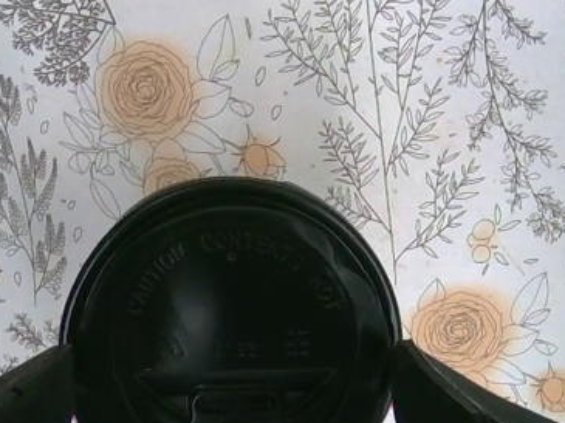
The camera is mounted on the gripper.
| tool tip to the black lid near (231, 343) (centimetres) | 0.4 |
